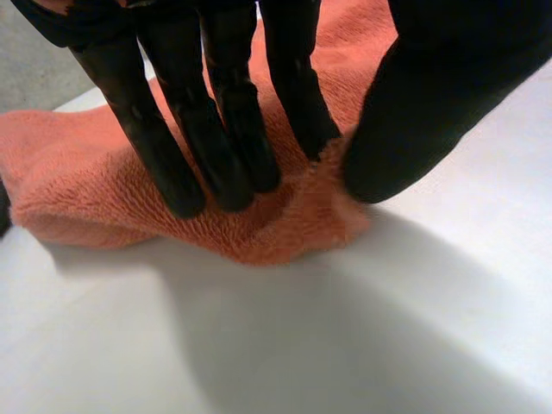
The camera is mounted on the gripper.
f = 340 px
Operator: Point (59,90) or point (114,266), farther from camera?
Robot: point (59,90)
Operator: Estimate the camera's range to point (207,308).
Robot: about 13.3 centimeters
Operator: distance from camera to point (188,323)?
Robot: about 13.0 centimeters
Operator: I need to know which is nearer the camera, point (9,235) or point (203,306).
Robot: point (203,306)
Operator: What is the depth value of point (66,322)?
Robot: about 14.6 centimeters
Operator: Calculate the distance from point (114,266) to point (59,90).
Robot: about 54.8 centimeters
